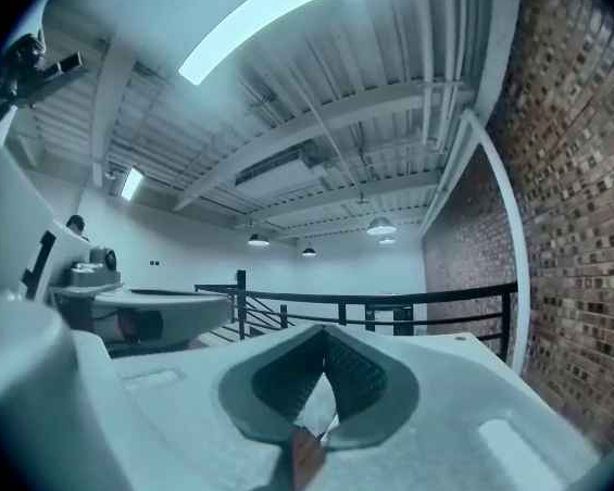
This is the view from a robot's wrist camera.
- At what distance from the camera does pixel (448, 237) appear?
- 8.5 ft
- How much extra depth does pixel (362, 199) have over pixel (349, 139)?
- 2.3 ft
- Looking at this photo, is pixel (176, 263) or pixel (323, 87) farther from where the picture was taken?
- pixel (176, 263)
- Compute the depth of pixel (350, 180) in camera coordinates.
- 10.1 ft
- Looking at this photo, what's the depth of pixel (410, 181)?
- 8.7 ft
